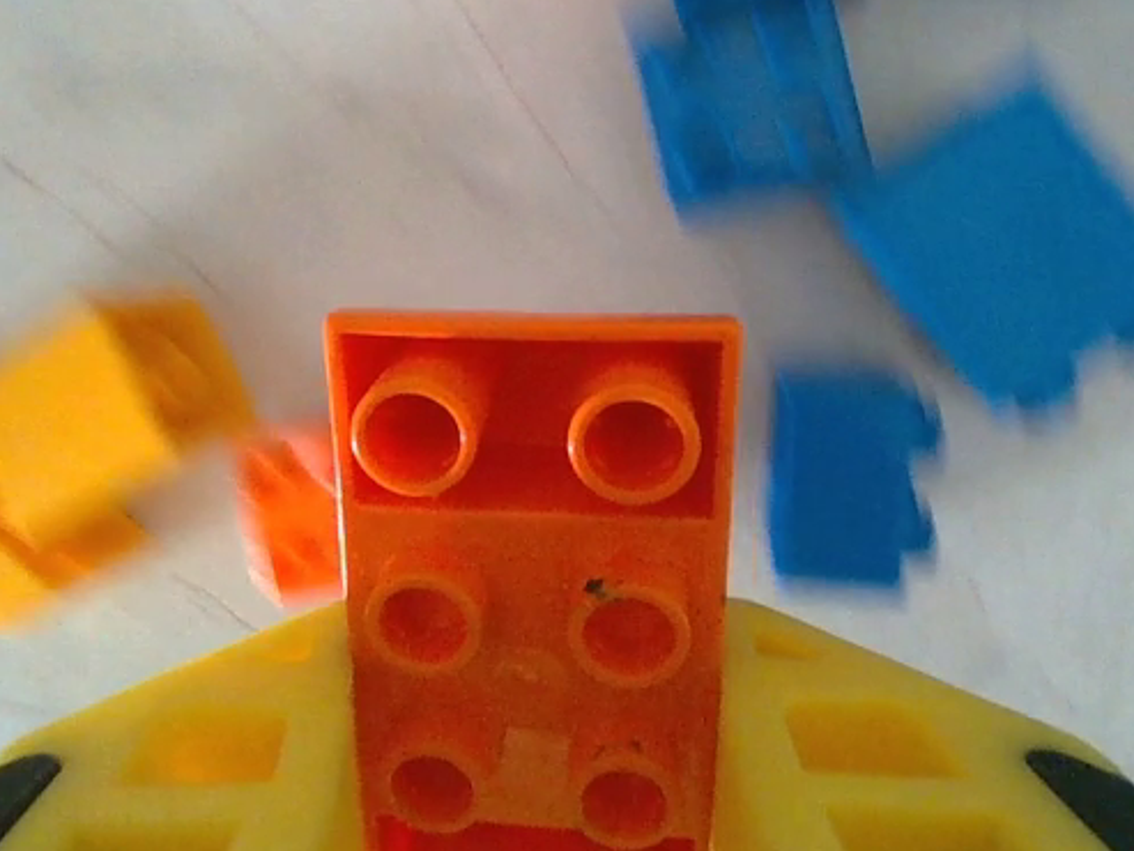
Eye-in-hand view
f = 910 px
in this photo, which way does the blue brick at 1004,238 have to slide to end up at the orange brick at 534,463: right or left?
Left
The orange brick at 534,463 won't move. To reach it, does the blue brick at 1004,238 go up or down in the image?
Down
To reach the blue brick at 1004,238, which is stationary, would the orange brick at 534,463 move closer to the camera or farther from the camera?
Farther
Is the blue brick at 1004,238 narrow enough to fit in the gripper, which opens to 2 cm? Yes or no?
No
